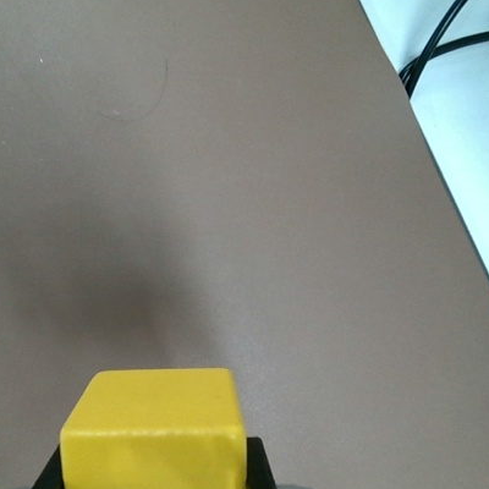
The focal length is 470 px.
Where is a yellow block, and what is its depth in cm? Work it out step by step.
Pixel: (153, 439)
Opposite edges: (64, 476), (245, 473)
Size in pixels = √((245 - 64)² + (476 - 473)²) = 181 px
Real size ≈ 4.8 cm
Distance = focal length · real size / size in pixels = 470 · 4.8 / 181 = 12.5 cm
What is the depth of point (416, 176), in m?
0.317
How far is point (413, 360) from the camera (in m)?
0.312
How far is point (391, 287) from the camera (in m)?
0.313
